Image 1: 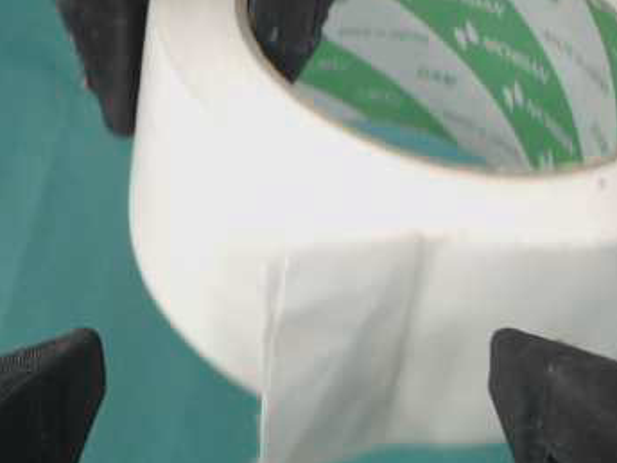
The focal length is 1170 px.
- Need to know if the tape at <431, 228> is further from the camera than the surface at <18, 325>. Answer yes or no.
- No.
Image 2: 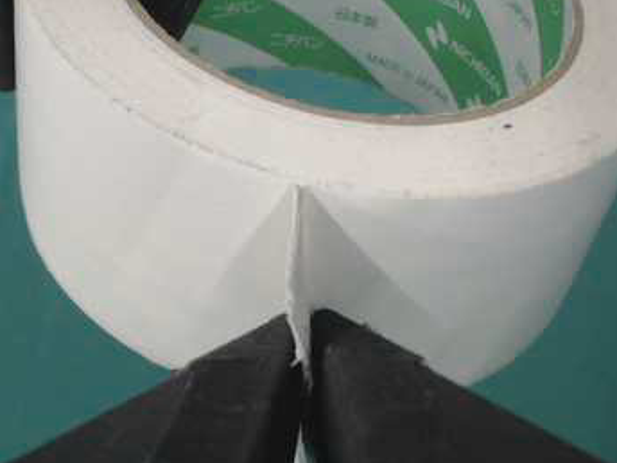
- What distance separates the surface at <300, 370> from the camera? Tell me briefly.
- I'd estimate 137 mm.
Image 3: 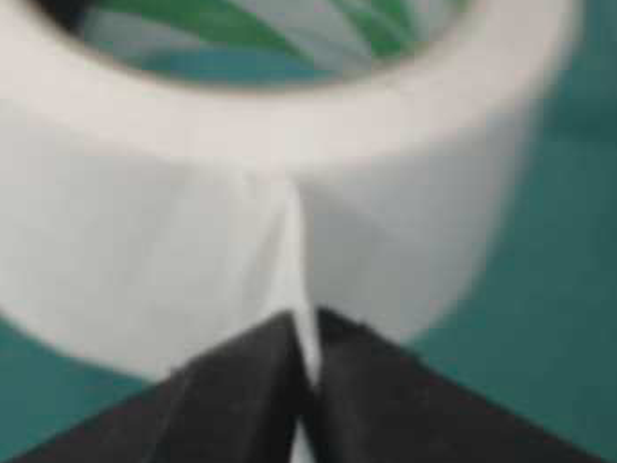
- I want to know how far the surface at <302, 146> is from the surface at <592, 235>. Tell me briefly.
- 300 mm or so.
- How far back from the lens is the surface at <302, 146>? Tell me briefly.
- Close to 152 mm.
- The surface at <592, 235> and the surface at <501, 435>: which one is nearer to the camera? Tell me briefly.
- The surface at <501, 435> sits closer.
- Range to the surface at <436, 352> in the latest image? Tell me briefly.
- The camera is 391 mm from the surface at <436, 352> in the latest image.
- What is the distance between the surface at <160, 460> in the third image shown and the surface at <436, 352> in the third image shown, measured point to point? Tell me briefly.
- Around 301 mm.
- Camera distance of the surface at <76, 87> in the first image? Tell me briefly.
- That's 525 mm.
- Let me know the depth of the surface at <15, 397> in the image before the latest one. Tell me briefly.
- That's 381 mm.
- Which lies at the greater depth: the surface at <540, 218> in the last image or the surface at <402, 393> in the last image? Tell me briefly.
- The surface at <540, 218> in the last image lies farther out.
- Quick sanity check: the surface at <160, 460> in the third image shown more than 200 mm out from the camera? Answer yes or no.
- No.
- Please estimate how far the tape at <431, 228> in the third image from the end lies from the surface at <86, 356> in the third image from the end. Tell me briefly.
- 50 mm or so.
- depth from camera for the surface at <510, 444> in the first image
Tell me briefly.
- About 146 mm.
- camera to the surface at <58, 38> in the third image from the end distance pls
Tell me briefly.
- It's about 548 mm away.
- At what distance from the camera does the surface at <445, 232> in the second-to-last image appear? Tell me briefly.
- Around 157 mm.
